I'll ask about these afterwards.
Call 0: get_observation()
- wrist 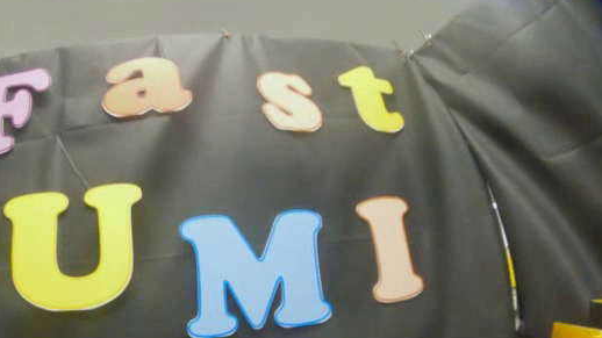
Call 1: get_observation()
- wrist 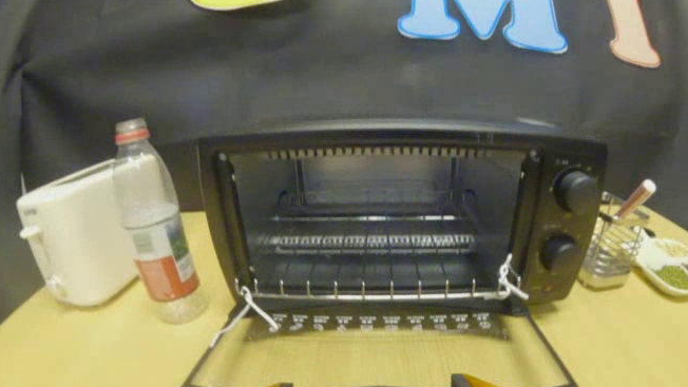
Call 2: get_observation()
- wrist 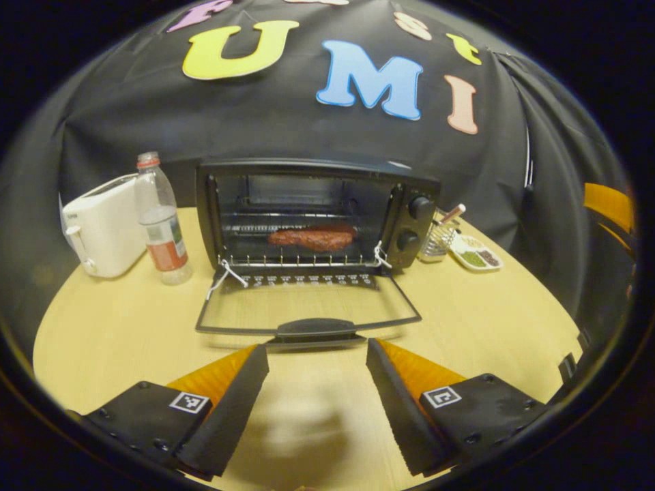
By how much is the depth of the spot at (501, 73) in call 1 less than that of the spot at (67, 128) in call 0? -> 30.0 centimeters.
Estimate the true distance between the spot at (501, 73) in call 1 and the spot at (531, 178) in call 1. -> 42.9 centimeters.
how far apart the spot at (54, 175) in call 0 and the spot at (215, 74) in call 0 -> 59.6 centimeters.
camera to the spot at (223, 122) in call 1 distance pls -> 60.5 centimeters.
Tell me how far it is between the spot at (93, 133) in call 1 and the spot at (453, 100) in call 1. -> 76.0 centimeters.
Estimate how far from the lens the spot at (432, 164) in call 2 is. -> 68.0 centimeters.
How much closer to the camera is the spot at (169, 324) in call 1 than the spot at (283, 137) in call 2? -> 21.5 centimeters.
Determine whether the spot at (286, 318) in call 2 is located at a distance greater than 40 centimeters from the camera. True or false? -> False.
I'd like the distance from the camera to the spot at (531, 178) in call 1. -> 24.8 centimeters.
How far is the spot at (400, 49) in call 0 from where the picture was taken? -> 158.4 centimeters.
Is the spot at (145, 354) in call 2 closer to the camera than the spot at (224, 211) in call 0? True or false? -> True.
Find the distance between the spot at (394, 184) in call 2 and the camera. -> 28.8 centimeters.
